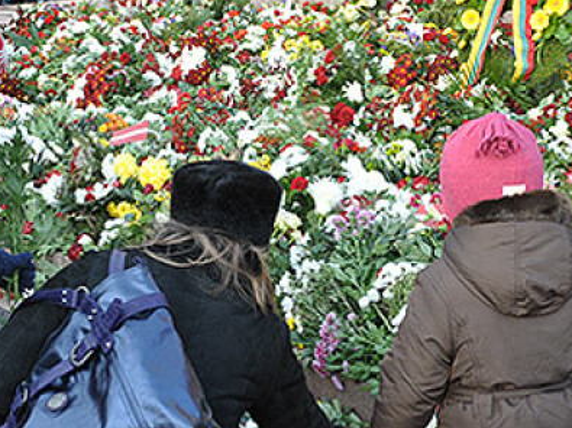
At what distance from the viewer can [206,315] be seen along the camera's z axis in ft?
5.32

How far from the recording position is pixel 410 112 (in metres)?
4.34

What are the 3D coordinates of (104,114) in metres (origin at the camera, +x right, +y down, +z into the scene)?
(-0.98, -0.54, 4.69)

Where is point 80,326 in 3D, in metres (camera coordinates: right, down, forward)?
(-0.35, 0.19, 1.51)

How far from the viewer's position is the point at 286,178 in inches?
148

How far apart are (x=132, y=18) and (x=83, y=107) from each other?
2.10 meters

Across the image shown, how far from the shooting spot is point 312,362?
3.07 m

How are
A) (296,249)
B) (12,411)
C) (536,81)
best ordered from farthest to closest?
(536,81)
(296,249)
(12,411)

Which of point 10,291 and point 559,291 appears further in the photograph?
point 10,291

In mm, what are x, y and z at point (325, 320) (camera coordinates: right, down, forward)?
(135, 370, 3075)

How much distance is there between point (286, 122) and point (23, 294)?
55.6 inches

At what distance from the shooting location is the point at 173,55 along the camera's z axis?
19.1 ft

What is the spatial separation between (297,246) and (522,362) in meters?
1.63

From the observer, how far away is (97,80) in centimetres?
524

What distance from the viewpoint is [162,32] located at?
6.32m

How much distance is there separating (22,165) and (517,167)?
122 inches

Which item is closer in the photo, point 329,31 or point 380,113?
point 380,113

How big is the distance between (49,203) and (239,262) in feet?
8.29

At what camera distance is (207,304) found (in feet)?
5.34

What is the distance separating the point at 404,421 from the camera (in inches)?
74.5

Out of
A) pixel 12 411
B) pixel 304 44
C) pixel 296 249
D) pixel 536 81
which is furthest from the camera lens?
pixel 304 44

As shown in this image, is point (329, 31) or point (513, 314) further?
point (329, 31)

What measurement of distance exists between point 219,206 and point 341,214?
1784 mm
